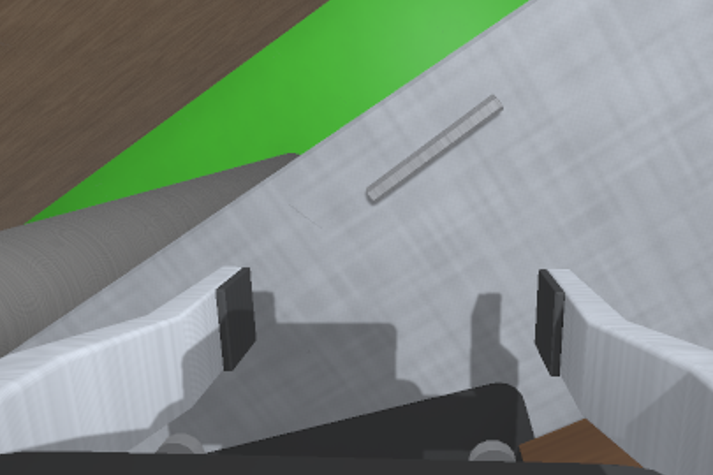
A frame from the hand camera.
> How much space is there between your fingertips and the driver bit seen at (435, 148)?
6.4 centimeters
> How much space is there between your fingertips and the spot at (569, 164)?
9.4 centimeters
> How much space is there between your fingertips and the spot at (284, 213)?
7.5 centimeters
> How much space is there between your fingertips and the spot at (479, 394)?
9.5 centimeters
